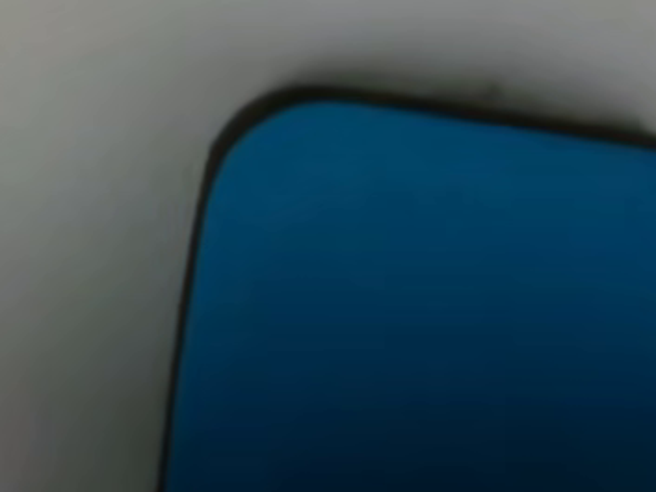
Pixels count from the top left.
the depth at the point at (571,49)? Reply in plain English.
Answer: Its depth is about 10.3 cm.
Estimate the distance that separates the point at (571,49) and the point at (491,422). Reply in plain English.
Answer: It comes to 3.4 cm.
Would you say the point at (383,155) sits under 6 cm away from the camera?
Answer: No
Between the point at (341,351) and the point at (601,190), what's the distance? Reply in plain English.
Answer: Just about 2.6 cm.
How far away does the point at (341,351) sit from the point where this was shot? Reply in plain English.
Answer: I'd say 9.7 cm.
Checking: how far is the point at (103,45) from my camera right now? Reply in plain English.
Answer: Depth: 9.5 cm.
